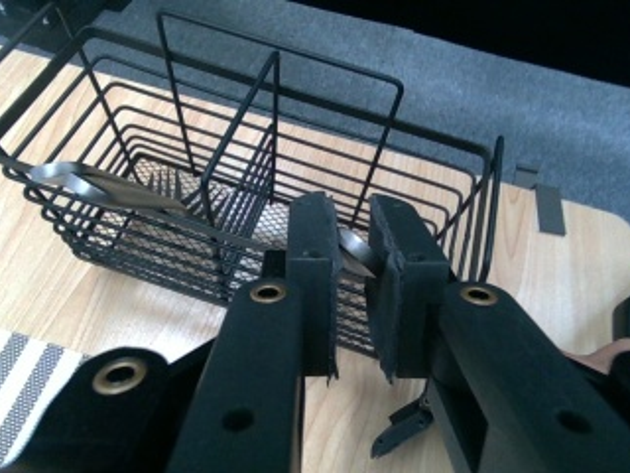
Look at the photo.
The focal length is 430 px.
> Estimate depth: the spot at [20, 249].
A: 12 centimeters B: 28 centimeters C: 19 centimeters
B: 28 centimeters
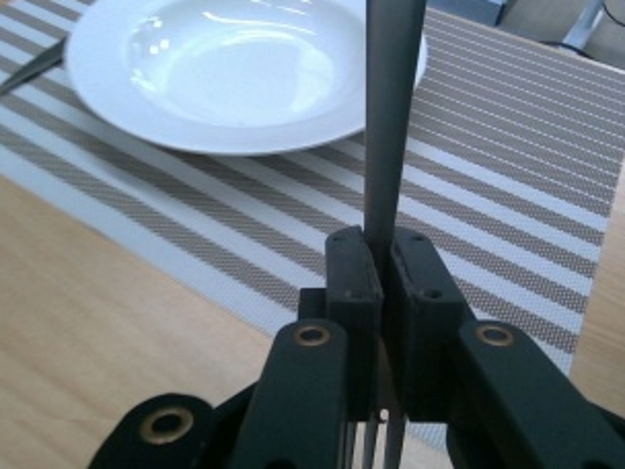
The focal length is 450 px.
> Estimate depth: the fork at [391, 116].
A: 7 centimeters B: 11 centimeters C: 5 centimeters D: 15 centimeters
A: 7 centimeters
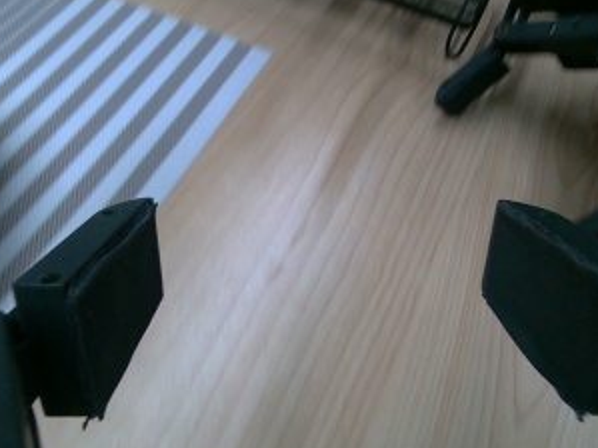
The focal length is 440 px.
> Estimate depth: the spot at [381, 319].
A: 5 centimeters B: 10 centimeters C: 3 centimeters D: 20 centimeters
D: 20 centimeters
